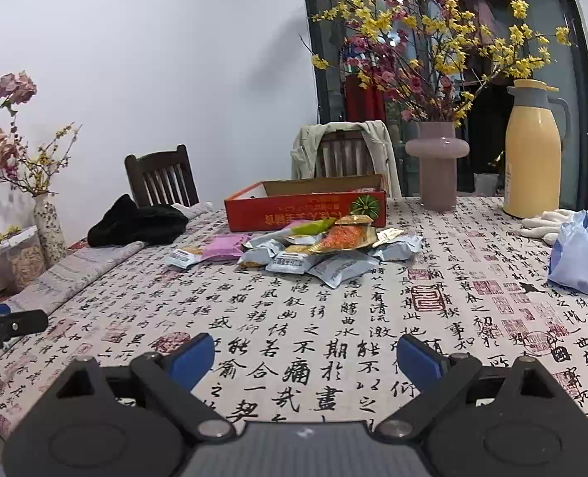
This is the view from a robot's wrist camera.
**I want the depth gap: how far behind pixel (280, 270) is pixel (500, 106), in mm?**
~2487 mm

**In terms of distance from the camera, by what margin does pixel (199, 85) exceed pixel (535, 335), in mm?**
~1363 mm

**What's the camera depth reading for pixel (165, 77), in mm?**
~1263 mm

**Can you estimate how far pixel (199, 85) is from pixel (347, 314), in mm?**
~1710 mm

